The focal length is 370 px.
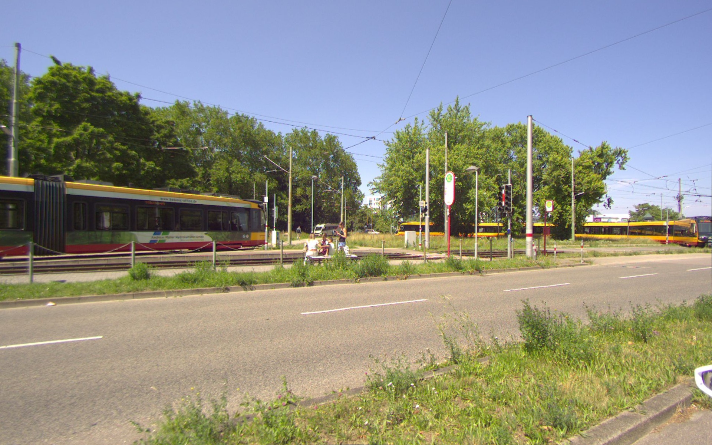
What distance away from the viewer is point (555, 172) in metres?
48.8

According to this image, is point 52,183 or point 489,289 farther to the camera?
point 52,183

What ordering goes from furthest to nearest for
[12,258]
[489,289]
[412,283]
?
[12,258], [412,283], [489,289]

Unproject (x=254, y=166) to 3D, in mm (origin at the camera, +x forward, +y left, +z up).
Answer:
(76777, 21788, 11866)

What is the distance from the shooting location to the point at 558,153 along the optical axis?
48.9m

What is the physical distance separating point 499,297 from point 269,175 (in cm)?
7366

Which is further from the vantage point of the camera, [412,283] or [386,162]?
[386,162]

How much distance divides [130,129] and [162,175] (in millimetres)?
5965

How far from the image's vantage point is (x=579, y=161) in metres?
48.2

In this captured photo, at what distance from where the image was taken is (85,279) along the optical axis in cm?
866

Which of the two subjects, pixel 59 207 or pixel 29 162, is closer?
pixel 59 207

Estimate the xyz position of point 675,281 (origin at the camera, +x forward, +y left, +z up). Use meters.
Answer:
(11.18, -9.68, -1.66)

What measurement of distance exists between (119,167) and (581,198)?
53.4m

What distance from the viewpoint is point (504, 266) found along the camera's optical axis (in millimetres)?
15234

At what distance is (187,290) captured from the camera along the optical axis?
8955mm

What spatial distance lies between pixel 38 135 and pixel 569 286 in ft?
145

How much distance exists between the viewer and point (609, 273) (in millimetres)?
13593

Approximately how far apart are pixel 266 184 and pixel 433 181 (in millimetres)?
36676

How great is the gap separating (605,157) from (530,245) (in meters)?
40.6

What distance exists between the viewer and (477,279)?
39.1 feet

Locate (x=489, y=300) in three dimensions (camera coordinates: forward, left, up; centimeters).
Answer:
(809, -289, -160)

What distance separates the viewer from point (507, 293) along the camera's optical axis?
29.2 ft

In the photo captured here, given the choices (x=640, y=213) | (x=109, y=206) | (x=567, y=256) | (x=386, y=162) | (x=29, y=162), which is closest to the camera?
(x=109, y=206)
